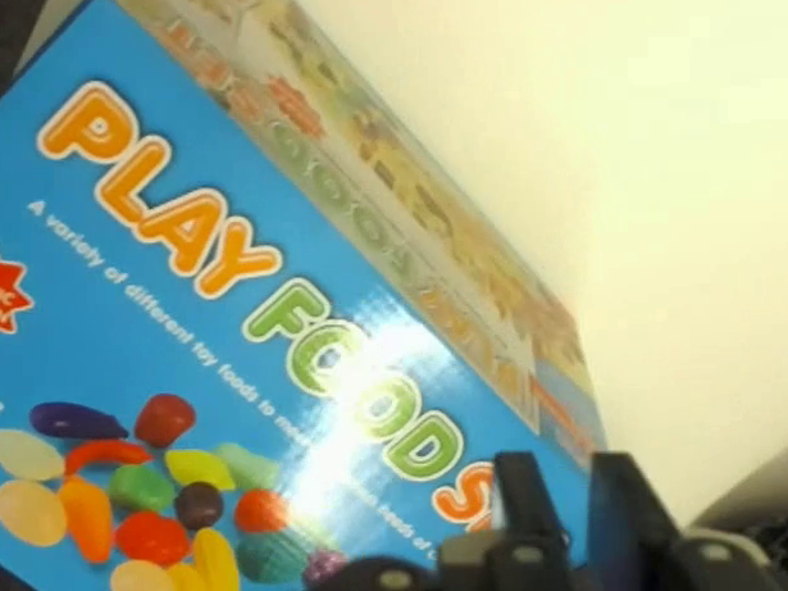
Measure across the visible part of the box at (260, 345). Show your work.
True size ≈ 25.3 cm
Edge pixels: (40, 590), (431, 158)
Size in pixels = √((431 − 40)² + (590 − 158)²) = 583 px
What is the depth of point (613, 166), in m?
0.470
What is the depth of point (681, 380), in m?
0.544
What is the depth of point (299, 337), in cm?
31.7
